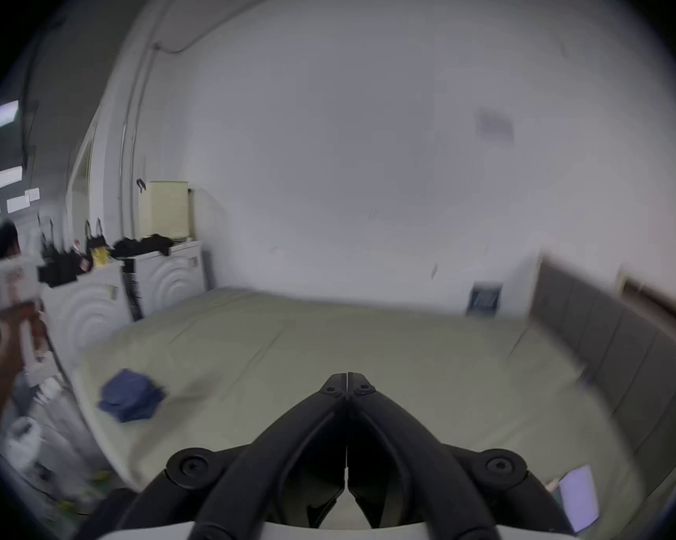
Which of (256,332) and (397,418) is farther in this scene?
(256,332)

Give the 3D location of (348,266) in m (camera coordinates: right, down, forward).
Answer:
(0.059, -0.021, 1.258)

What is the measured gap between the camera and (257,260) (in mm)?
1456

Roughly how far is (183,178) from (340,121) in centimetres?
144.9

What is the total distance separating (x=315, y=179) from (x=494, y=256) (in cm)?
107.2

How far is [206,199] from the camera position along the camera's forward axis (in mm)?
1509

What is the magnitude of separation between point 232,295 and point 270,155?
914mm

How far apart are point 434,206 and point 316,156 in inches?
27.71

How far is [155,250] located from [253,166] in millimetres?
837

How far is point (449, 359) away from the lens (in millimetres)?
657

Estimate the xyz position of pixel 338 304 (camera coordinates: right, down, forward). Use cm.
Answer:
(0.1, 18.3, 117.7)

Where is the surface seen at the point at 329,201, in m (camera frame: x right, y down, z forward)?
(-0.049, -0.385, 1.214)

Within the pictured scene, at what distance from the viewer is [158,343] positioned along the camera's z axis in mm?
711

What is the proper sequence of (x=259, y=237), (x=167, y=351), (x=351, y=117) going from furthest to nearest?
(x=259, y=237) → (x=351, y=117) → (x=167, y=351)

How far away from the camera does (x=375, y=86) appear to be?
96.8cm

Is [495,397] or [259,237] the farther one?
[259,237]

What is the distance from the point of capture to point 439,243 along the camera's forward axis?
1075 millimetres

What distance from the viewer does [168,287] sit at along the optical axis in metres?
1.187

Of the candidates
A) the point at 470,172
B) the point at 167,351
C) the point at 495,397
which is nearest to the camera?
the point at 495,397

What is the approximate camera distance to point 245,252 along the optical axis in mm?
1478

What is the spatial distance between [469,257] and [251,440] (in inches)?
46.99

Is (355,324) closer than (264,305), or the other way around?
(355,324)

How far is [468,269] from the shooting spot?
3.445 feet
